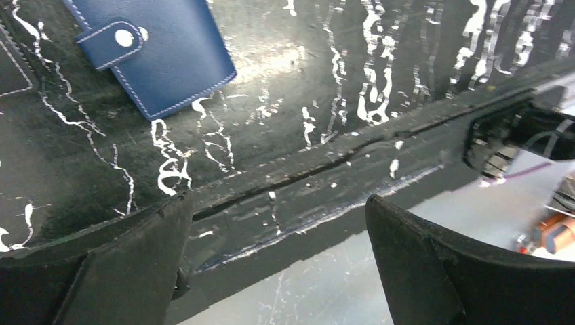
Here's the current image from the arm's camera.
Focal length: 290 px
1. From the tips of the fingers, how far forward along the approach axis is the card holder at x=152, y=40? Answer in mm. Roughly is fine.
95 millimeters
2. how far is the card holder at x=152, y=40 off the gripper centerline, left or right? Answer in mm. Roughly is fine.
left by 79 millimeters
